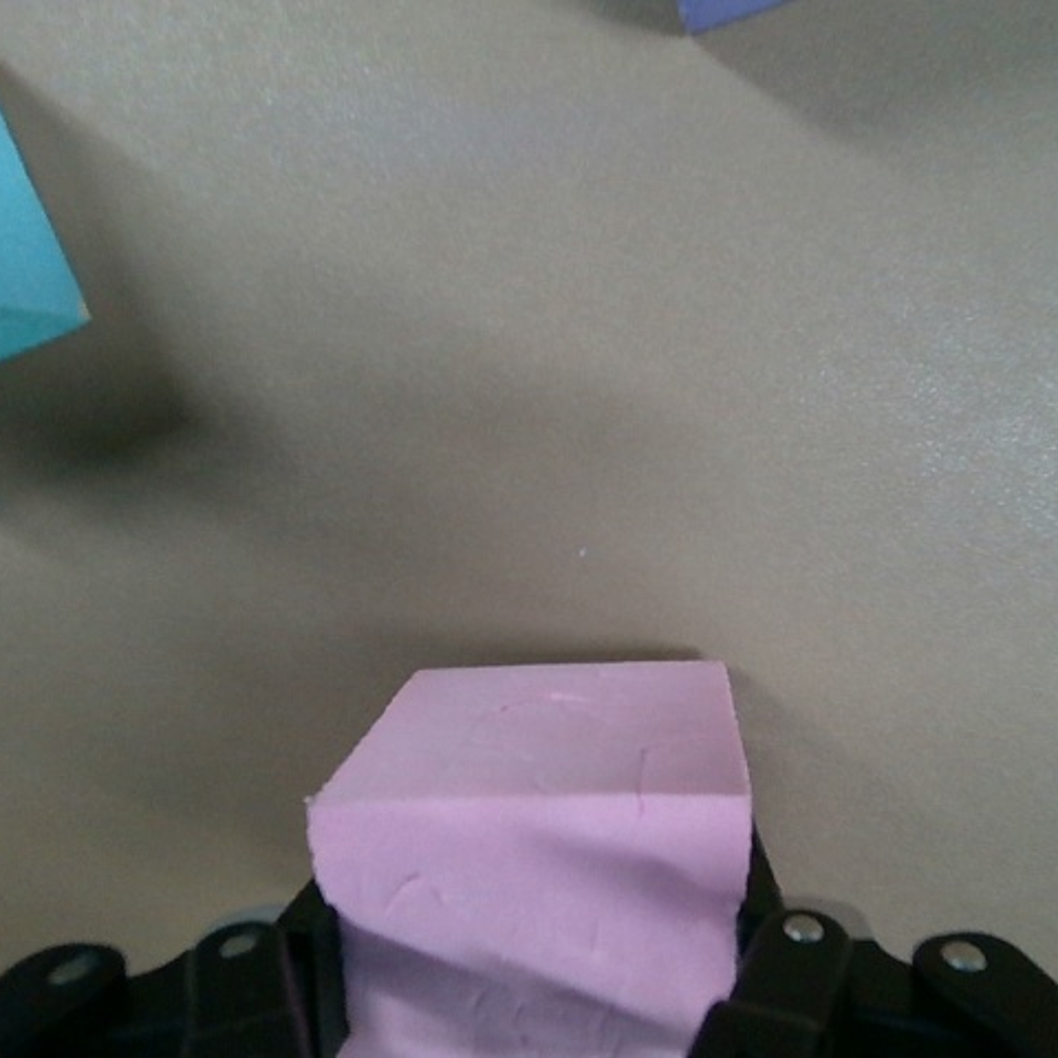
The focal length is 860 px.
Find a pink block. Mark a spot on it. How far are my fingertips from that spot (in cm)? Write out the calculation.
Where the fingertips would meet: pixel (554, 842), depth: about 16.4 cm
Pink block: pixel (530, 836), depth: about 11.6 cm
Ahead = object depth - fingertip depth = 11.6 - 16.4 = -4.8 cm
Right of the fingertips: about 0.0 cm
Down from the fingertips: about -1.8 cm
Distance = sqrt(ahead^2 + right^2 + down^2) = sqrt((-4.8)^2 + 0.0^2 + (-1.8)^2) = 5.1 cm
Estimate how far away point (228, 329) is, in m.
0.18
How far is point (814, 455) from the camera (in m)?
0.17
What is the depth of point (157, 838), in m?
0.20
